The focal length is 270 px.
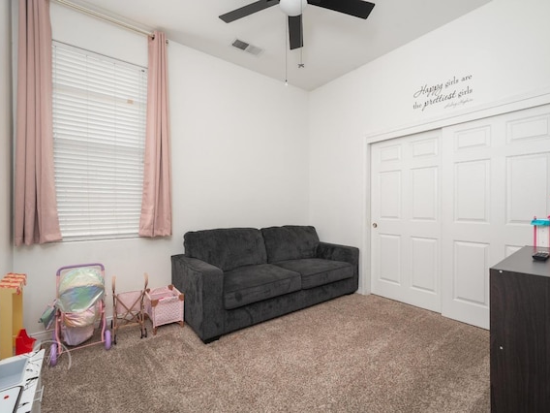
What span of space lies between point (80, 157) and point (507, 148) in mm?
3921

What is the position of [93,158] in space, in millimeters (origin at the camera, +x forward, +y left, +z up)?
(2603, 1750, 462)

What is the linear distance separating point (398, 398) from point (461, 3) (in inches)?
128

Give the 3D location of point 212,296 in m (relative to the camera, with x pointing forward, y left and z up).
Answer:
(2.27, 0.53, -0.76)

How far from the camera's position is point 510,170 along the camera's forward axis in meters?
2.32

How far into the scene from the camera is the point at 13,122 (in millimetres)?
2241

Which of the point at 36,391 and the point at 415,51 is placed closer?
the point at 36,391

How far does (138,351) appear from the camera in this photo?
213cm

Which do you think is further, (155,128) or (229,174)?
(229,174)

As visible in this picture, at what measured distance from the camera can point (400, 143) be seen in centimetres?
319

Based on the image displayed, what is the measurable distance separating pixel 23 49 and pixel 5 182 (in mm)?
1083

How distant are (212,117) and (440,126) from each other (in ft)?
8.49

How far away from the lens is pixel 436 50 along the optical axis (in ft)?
9.07

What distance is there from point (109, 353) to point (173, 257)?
1.01 meters

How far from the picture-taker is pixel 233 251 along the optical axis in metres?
3.09

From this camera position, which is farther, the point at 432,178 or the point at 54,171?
the point at 432,178

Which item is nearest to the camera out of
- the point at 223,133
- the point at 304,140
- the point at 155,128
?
the point at 155,128

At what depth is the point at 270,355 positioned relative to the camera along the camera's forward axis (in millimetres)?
2042

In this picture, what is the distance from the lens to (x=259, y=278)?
2.62m

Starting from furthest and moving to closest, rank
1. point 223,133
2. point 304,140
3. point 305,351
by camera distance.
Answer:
1. point 304,140
2. point 223,133
3. point 305,351

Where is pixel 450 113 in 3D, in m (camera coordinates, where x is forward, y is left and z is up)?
(2.67, -1.79, 0.94)

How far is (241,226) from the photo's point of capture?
357 centimetres

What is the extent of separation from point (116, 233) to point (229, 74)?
2.34 m
